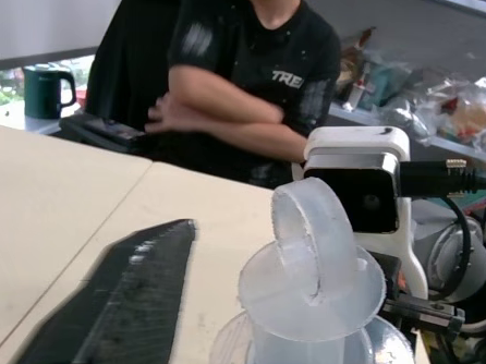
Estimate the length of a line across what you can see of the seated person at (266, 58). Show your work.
Real span ~ 37.6 cm
Edges: (174, 32), (337, 78)
Apparent span = sqrt((337 - 174)**2 + (78 - 32)**2) = 169 px
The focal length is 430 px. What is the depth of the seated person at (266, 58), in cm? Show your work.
Distance from the camera = focal length * real span / apparent span = 430 * 37.6 / 169 = 95.7 cm
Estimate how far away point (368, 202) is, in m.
0.20
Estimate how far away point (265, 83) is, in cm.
96.1
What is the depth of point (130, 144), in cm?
91.2
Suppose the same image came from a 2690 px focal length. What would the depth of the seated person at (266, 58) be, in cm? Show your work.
Distance from the camera = focal length * real span / apparent span = 2690 * 37.6 / 169 = 598.5 cm
